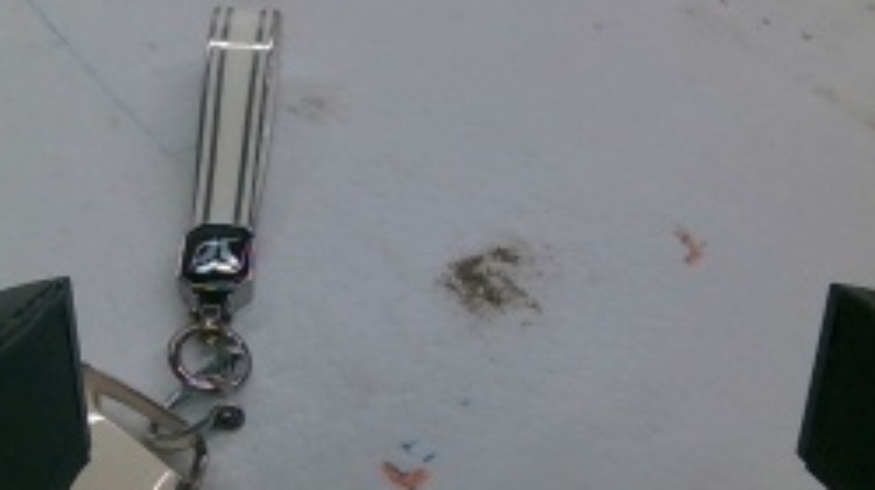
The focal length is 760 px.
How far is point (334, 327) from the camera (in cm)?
17.1
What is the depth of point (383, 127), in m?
0.213
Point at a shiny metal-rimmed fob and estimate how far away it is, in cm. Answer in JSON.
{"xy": [239, 71], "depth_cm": 19.2}
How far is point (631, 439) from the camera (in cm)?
16.0
